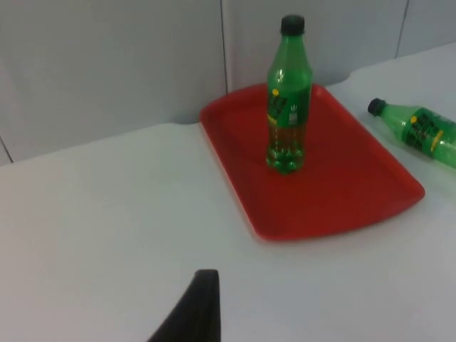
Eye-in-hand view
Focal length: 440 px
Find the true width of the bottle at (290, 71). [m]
Approximately 0.057 m.
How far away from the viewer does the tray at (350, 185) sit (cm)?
66.1 cm, roughly.
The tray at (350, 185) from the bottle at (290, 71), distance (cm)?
20.3 cm or so.
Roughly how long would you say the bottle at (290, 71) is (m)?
0.234 m end to end.
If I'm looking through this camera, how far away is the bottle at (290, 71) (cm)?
The depth is 57.2 cm.
